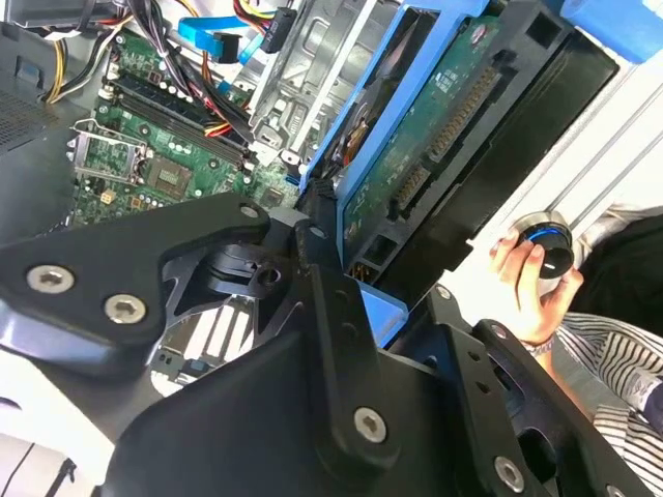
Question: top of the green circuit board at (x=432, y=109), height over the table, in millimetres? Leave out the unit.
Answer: 323

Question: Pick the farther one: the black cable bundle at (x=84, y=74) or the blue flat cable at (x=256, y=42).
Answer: black cable bundle

